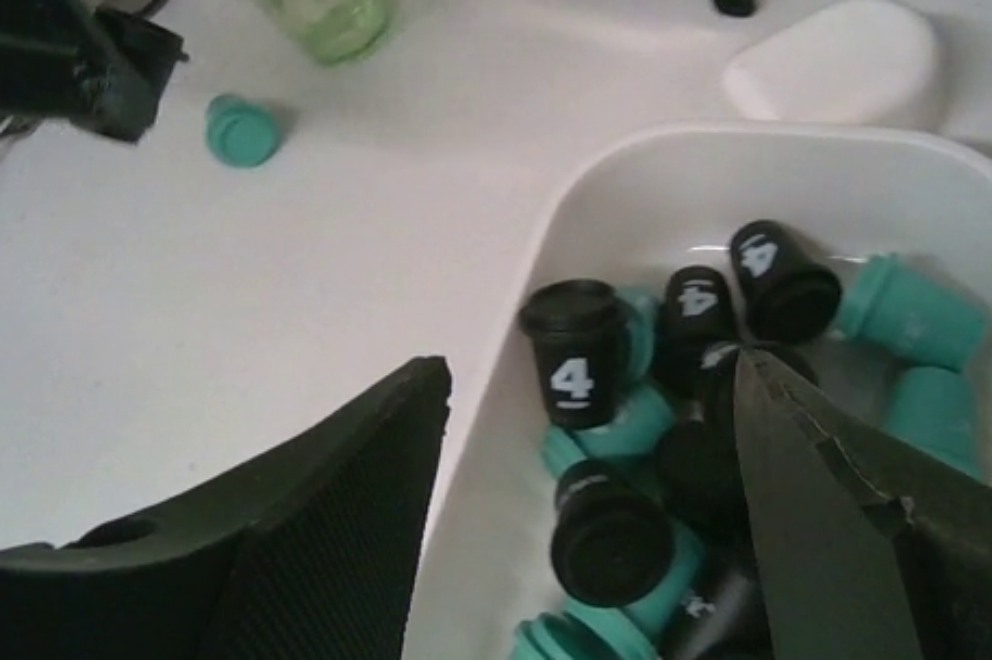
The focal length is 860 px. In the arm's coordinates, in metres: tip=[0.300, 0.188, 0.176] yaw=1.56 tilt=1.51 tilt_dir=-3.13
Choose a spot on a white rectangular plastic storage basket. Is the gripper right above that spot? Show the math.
White rectangular plastic storage basket: pixel (663, 200)
Spot straight below the gripper: (703, 592)
Gap right in the picture ≈ -0.002 m
Gap up in the picture ≈ 0.140 m
Picture right, in the arm's axes = (cos(yaw), sin(yaw)) = (cos(1.56), sin(1.56)) = (0.011, 1.000)
Picture up, in the arm's axes = (-sin(yaw), cos(yaw)) = (-1.000, 0.011)
Move = gap right × picture right + gap up × picture up = -0.002 × (0.011, 1.000) + 0.140 × (-1.000, 0.011) = (-0.140, 0.000) m
New position = tip + move = (0.300, 0.188) + (-0.140, 0.000) = (0.160, 0.188) m
Length of the move = √((-0.140)² + 0.000²) = 0.140 m
Lined up (within 0.02 m)? 0.140 ≥ 0.02, so no
